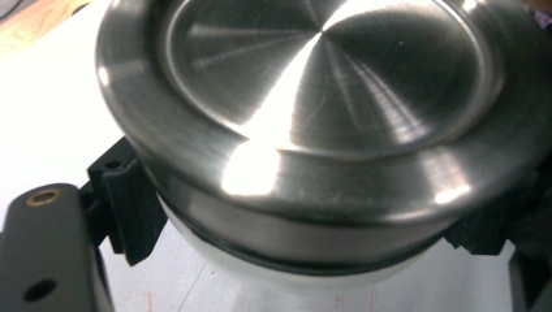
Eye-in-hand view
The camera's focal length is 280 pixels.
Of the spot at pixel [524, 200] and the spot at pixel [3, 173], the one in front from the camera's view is the spot at pixel [524, 200].
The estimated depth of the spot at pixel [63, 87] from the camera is 282 mm.
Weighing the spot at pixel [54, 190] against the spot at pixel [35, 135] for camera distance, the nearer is the spot at pixel [54, 190].
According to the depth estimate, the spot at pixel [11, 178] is 233 mm from the camera.
